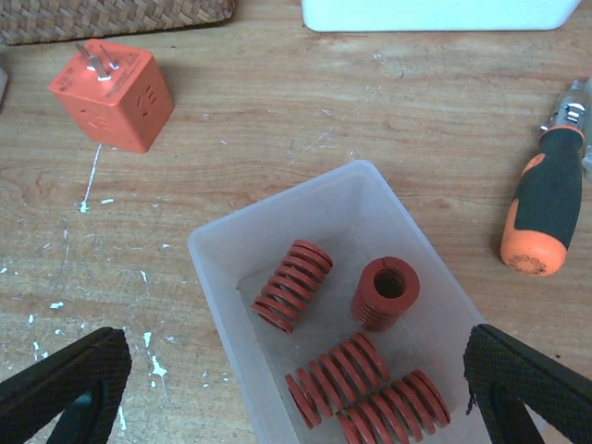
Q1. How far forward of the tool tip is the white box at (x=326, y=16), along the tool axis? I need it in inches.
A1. 12.7 inches.

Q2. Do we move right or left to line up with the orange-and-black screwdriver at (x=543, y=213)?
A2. The orange-and-black screwdriver at (x=543, y=213)? right.

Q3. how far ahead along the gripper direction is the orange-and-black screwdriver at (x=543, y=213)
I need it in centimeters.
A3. The orange-and-black screwdriver at (x=543, y=213): 12.8 centimeters.

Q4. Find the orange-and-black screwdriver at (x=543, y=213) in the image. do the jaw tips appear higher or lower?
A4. The jaw tips are lower in the image.

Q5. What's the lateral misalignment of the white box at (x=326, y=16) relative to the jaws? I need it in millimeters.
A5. 25 millimeters right.

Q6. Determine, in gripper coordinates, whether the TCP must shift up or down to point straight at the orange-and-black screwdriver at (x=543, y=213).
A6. Go down.

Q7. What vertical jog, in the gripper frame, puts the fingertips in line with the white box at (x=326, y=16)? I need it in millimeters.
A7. Move 93 millimeters up.

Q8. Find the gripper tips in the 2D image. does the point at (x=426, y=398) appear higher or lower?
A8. The point at (x=426, y=398) is lower in the 2D image.

